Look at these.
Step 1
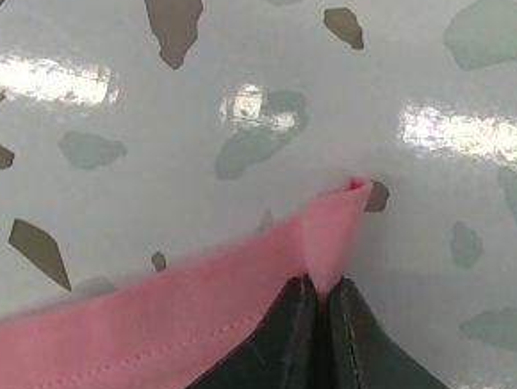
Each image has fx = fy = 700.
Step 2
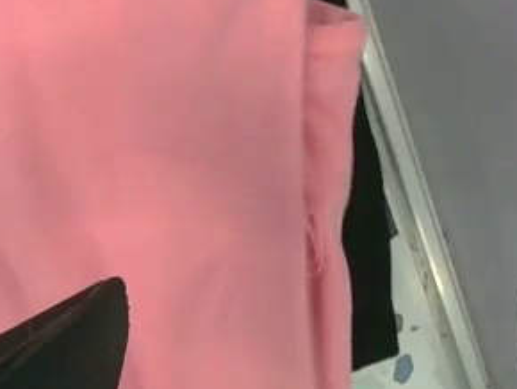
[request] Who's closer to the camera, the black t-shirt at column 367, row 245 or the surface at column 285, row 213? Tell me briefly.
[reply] The surface at column 285, row 213, it seems.
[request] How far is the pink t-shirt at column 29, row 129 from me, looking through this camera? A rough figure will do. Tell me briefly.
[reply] Approximately 276 millimetres.
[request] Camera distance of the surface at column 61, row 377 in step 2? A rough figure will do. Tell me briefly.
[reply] Looks like 116 millimetres.
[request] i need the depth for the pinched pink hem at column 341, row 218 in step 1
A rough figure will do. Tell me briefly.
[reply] Looks like 148 millimetres.
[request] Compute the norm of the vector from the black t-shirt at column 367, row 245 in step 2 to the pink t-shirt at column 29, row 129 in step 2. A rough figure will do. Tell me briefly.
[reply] About 160 millimetres apart.
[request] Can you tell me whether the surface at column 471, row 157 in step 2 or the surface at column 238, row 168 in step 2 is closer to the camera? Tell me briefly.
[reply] Closer: the surface at column 238, row 168 in step 2
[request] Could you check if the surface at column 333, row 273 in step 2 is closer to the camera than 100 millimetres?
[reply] nope
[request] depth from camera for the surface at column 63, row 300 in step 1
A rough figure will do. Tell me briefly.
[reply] Maybe 158 millimetres.
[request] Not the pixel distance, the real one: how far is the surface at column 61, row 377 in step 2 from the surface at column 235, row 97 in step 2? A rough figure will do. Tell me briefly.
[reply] ~172 millimetres
